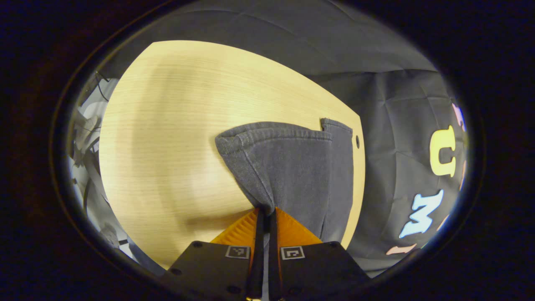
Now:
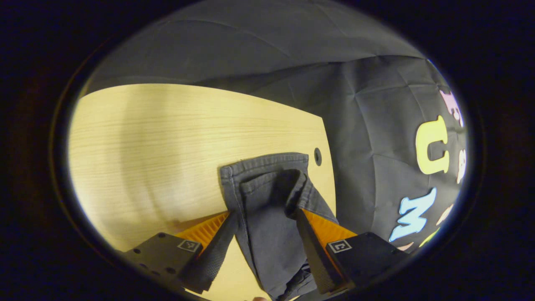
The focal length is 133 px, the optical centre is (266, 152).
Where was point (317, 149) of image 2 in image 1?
[357, 136]
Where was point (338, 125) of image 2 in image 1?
[370, 125]
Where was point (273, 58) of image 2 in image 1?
[322, 63]
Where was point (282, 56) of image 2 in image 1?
[329, 63]
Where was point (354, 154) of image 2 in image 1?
[381, 150]
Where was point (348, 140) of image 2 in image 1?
[377, 138]
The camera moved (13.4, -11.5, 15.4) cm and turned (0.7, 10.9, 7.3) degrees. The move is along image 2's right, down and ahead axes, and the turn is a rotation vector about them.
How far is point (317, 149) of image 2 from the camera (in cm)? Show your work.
Same point in image 1: (357, 136)
Lens distortion: too large to triangulate
Depth ≈ 44.9 cm
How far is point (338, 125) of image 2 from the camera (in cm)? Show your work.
Same point in image 1: (370, 125)
Lens distortion: too large to triangulate
Depth ≈ 73.2 cm
